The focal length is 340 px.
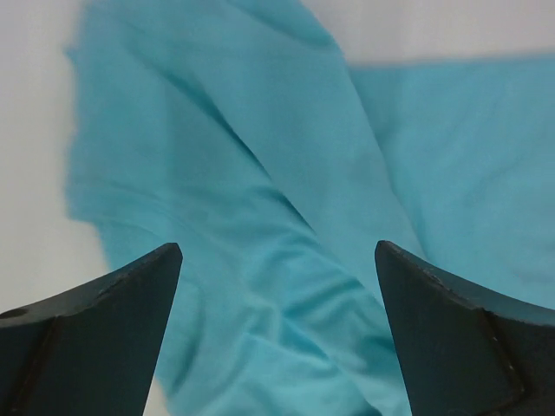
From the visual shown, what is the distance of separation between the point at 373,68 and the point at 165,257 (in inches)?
6.45

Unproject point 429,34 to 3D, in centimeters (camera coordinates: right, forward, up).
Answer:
(9.0, 20.1, 10.6)

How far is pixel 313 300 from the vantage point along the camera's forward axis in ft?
0.757

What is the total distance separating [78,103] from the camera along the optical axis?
0.707 feet

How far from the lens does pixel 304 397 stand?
9.58 inches

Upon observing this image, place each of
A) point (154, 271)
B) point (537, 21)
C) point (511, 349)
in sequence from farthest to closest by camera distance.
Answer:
point (537, 21), point (154, 271), point (511, 349)

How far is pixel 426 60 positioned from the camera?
0.668ft

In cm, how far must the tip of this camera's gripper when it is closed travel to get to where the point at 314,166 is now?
8.4

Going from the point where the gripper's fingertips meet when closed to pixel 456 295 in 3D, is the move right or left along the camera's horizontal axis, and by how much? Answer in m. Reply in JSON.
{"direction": "right", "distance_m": 0.047}

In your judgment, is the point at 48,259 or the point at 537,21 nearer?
the point at 537,21

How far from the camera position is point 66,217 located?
0.228m

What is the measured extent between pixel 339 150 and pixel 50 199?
0.195m

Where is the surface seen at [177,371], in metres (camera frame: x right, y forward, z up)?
(-0.075, 0.244, -0.117)

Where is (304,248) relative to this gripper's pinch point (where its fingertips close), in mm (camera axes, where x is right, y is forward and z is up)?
(18, 75, -7)

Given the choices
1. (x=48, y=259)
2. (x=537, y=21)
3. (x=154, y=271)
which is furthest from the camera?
(x=48, y=259)

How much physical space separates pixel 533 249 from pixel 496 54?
4.98 inches

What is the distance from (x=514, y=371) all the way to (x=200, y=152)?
19.3cm

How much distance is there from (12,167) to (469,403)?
278mm

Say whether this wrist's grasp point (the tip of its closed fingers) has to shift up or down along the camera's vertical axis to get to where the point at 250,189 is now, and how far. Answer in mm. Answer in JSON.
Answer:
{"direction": "up", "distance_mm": 32}

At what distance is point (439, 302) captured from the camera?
90 millimetres

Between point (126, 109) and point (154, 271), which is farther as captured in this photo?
point (126, 109)

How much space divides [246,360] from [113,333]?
0.168 m

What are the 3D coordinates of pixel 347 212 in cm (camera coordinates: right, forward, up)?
(4.3, 22.0, -0.1)

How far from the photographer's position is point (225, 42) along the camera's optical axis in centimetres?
20.5

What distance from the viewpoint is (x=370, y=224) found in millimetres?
221

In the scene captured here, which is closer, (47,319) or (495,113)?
(47,319)

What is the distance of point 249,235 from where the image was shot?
22.4cm
